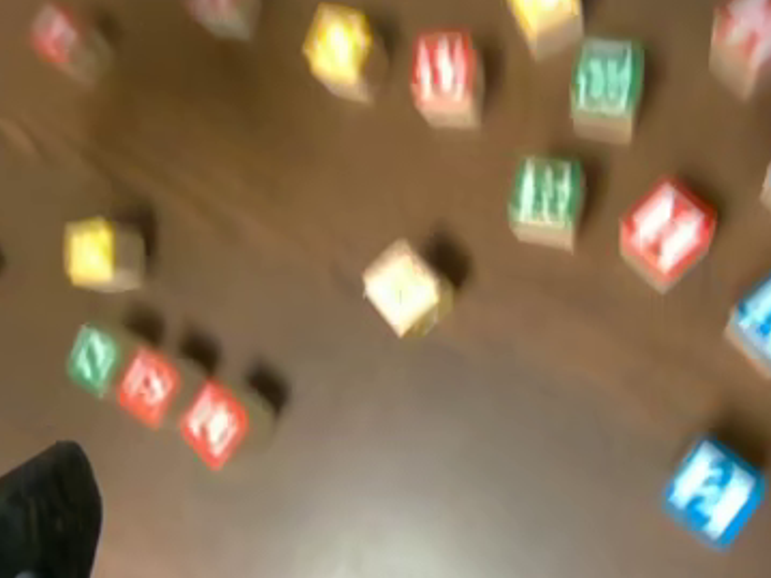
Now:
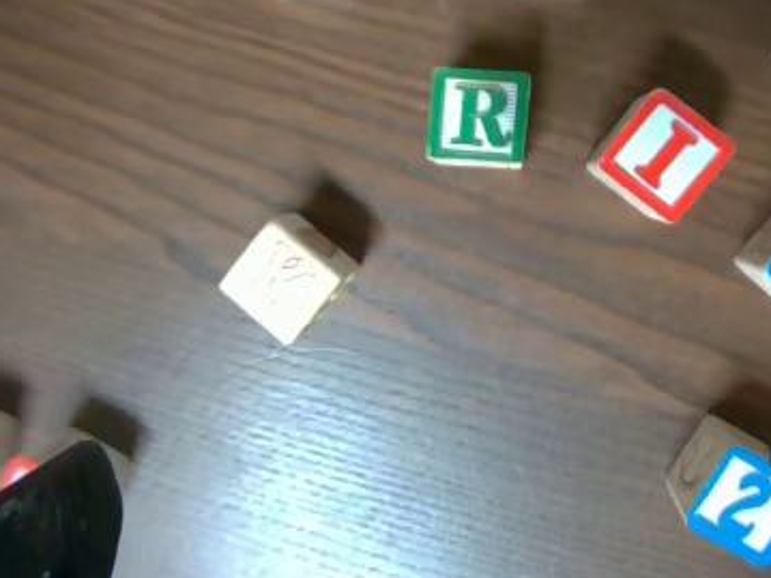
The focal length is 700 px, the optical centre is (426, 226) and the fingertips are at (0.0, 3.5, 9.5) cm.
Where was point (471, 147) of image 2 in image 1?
[536, 215]
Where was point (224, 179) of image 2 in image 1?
[375, 228]
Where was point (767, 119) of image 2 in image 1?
[752, 229]
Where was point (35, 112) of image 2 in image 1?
[270, 178]
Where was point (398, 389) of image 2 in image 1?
[474, 385]
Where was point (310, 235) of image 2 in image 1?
[427, 264]
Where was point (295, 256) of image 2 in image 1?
[414, 271]
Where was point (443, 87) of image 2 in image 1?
[524, 164]
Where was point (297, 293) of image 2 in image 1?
[415, 295]
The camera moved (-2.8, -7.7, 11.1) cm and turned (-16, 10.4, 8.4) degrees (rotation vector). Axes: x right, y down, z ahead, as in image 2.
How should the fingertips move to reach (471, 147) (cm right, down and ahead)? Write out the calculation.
Same point in image 1: (536, 215)
Lens distortion: small
Without the rotation = (536, 215) rotated by (16, -10.4, -8.4) degrees = (392, 7)
Disparity in y = 7 - 147 = -140 px
Pixels from centre = 7 - 226 = -219 px
Depth = (focal length * move down - pixels from centre * move ahead) / disparity = (700 * (-7.7) - (-219) * 11.1) / (-140) = (-5390 - (-2430.9)) / (-140) = -2959.1 / (-140) = 21.1 cm
Right of the camera = (x - centre x) * depth / focal length = (471 - 426) * 21.1 / 700 = 1.4 cm
Down from the camera = (y - centre y) * depth / focal length = (147 - 226) * 21.1 / 700 = -2.4 cm
From the fingertips = (right, down, depth) - fingertips = (1.4, -2.4, 21.1) - (0.0, 3.5, 9.5) = (1.4, -5.9, 11.6) cm
Between the fingers? no
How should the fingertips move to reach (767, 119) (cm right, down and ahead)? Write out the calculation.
Same point in image 1: (752, 229)
Lens distortion: small
Without the rotation = (752, 229) rotated by (16, -10.4, -8.4) degrees = (602, -4)
Disparity in x = 602 - 767 = -165 px
Pixels from centre = 602 - 426 = 176 px
Depth = (focal length * move right - pixels from centre * move ahead) / disparity = (700 * (-2.8) - 176 * 11.1) / (-165) = (-1960 - 1953.6) / (-165) = -3913.6 / (-165) = 23.7 cm
Right of the camera = (x - centre x) * depth / focal length = (767 - 426) * 23.7 / 700 = 11.5 cm
Down from the camera = (y - centre y) * depth / focal length = (119 - 226) * 23.7 / 700 = -3.6 cm
From the fingertips = (right, down, depth) - fingertips = (11.5, -3.6, 23.7) - (0.0, 3.5, 9.5) = (11.5, -7.1, 14.2) cm
Between the fingers? no
